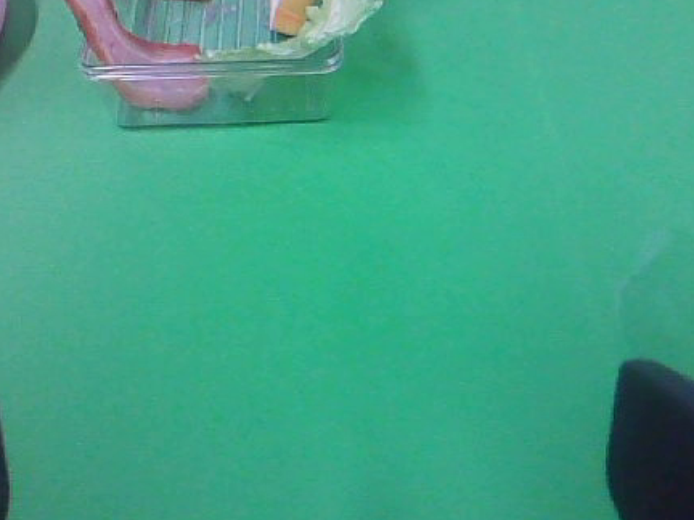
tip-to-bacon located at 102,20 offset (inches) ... left by 3.6, up by 0.8, forward by 13.0
